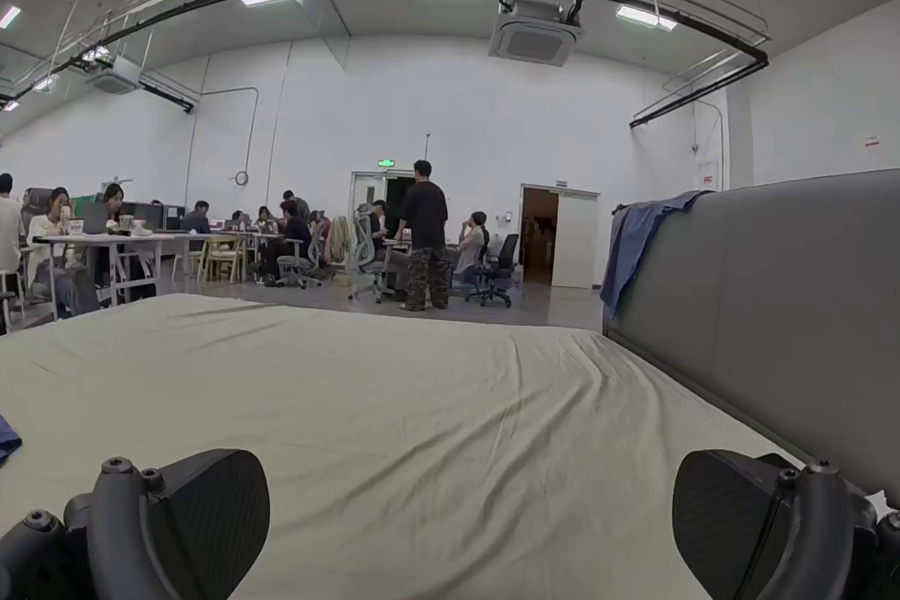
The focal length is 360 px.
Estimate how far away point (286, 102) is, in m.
6.787
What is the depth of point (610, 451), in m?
0.525
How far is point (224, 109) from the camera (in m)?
6.682
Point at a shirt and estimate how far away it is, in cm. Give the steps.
Location: (425, 212)
Opposite edges: (423, 248), (425, 180)
Span in the image = √((425 − 423)² + (248 − 180)²) = 68 px
Physical span ≈ 75.2 cm
Distance from the camera = focal length × physical span / span in the image = 360 × 75.2 / 68 = 398.1 cm
